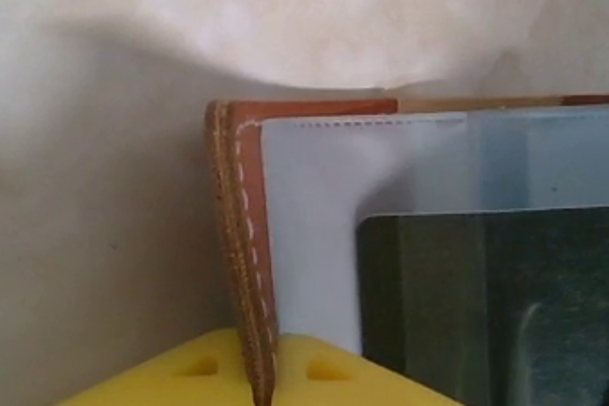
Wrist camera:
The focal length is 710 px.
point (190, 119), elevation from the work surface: 0 in
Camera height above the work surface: 3 in
